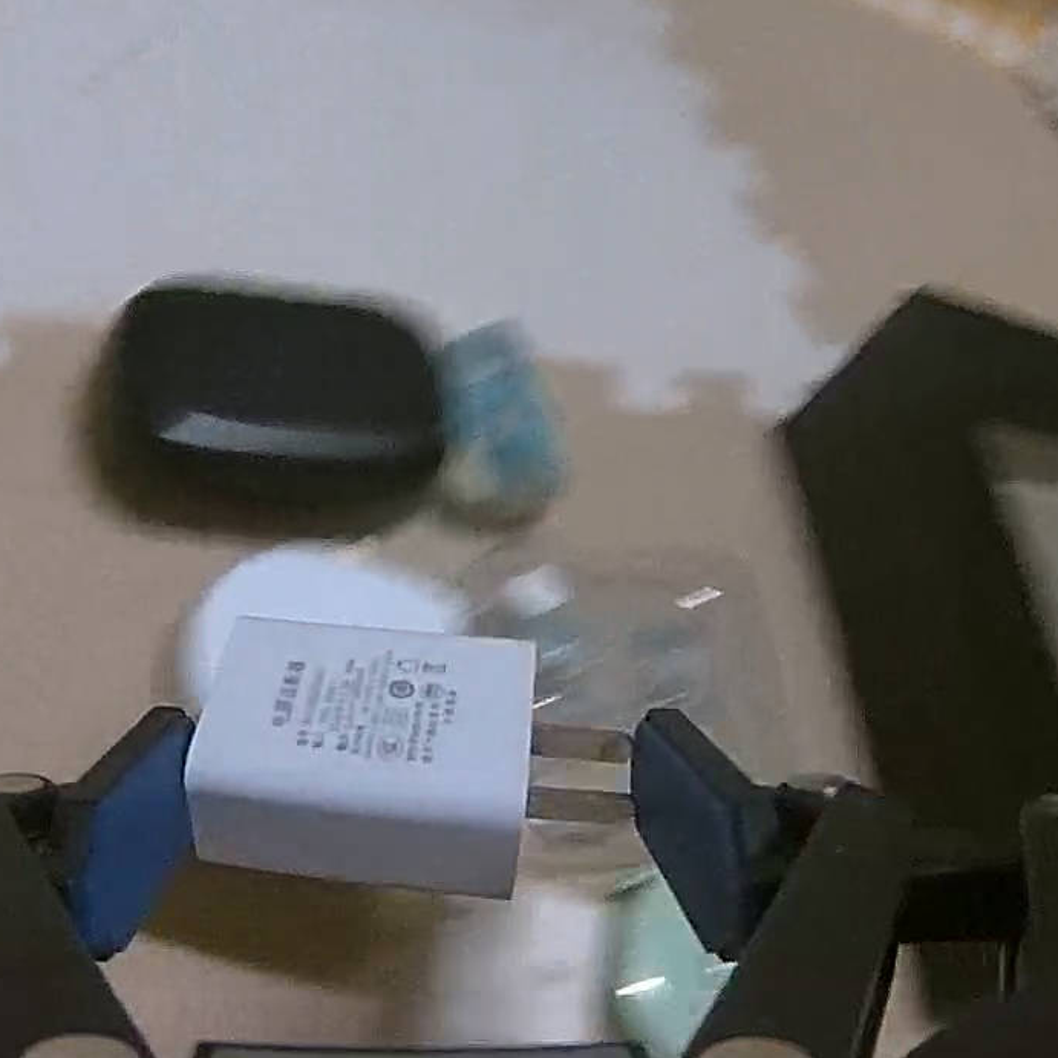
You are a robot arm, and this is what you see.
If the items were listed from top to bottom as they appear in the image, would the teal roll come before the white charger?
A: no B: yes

B

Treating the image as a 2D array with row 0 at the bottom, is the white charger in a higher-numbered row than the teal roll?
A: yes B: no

B

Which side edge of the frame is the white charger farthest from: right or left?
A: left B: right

B

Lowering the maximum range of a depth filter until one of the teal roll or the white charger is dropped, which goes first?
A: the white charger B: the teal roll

B

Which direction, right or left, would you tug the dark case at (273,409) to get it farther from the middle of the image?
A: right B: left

B

